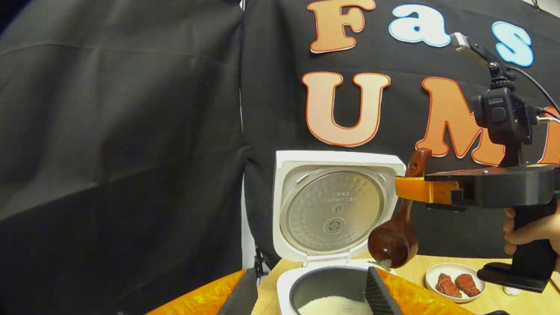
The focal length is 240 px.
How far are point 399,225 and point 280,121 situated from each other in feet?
2.52

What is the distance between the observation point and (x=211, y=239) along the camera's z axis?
2.855ft

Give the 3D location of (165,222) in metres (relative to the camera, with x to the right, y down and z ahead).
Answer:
(-0.381, 0.228, 0.688)

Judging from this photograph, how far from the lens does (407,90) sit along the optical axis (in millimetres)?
712

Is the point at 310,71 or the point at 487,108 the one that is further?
the point at 310,71

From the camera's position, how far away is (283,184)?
364mm

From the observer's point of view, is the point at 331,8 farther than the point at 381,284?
Yes

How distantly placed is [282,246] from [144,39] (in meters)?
0.75

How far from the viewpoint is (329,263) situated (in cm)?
43.9

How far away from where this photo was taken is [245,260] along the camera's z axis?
3.785 feet

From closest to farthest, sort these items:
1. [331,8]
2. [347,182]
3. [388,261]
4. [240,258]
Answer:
[388,261] < [347,182] < [331,8] < [240,258]

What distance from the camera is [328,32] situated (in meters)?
0.82

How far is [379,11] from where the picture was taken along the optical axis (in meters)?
0.71

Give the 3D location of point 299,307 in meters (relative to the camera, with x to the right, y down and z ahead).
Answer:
(0.030, 0.354, 0.403)

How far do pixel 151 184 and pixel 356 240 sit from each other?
0.59 meters

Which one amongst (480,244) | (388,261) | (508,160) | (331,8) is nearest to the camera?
(508,160)

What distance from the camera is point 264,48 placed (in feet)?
3.08

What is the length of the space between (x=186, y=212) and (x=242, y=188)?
0.33 m

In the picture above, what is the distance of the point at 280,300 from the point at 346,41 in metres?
0.94

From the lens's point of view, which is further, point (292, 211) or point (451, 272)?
point (451, 272)

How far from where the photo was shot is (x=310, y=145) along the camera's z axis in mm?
943

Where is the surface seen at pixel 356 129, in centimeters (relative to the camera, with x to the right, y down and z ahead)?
(27.2, -11.7, 82.5)

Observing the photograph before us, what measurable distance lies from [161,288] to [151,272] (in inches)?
3.59
